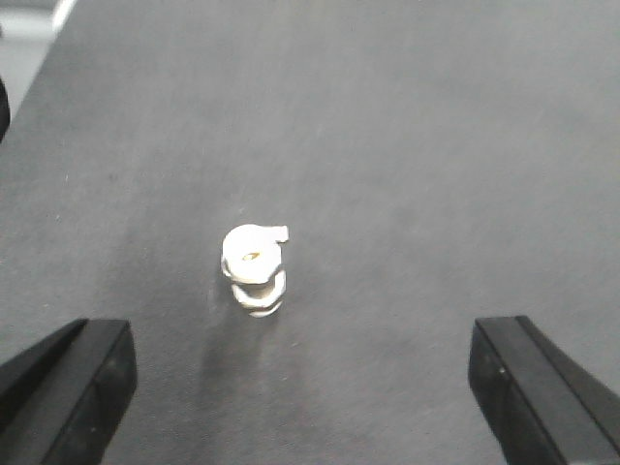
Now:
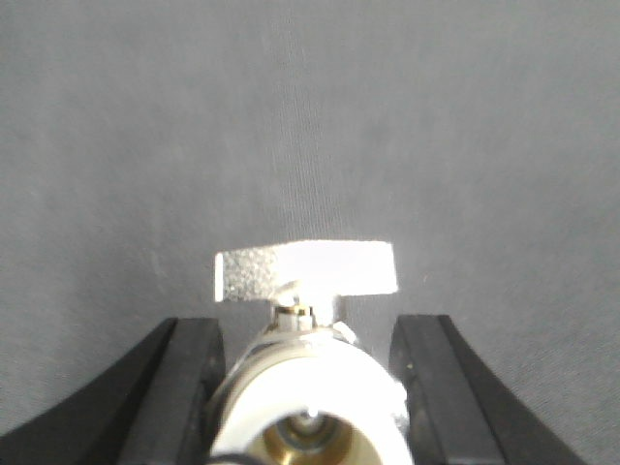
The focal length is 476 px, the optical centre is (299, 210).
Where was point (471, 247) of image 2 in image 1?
[477, 312]
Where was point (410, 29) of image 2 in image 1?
[450, 124]
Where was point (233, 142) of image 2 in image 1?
[294, 194]
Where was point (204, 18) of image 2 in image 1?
[283, 89]
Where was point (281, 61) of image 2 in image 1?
[341, 133]
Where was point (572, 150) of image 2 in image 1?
[572, 246]
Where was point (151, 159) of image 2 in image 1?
[226, 197]
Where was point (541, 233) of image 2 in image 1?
[536, 311]
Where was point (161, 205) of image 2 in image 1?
hidden
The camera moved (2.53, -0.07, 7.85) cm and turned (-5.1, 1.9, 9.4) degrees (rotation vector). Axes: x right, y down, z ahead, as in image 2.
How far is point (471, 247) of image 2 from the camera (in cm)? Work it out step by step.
Match in image 1: (477, 312)
Lens distortion: small
Corrected for the turn = (477, 312) rotated by (5.1, -1.9, -9.4) degrees = (468, 239)
Disparity in y = 239 - 247 = -8 px, too small to triangulate
Estimated depth: about 32.8 cm
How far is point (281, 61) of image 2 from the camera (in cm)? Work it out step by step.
Match in image 1: (341, 133)
Lens distortion: small
Corrected for the turn = (341, 133) rotated by (5.1, -1.9, -9.4) degrees = (309, 84)
Disparity in x = 309 - 281 = 28 px
Pixels from centre = 309 - 299 = 10 px
Depth = (focal length * move right - pixels from centre * move ahead) / disparity = (476 * 2.53 - 10 * 7.85) / 28 = (1204.28 - 78.5) / 28 = 1125.78 / 28 = 40.2 cm
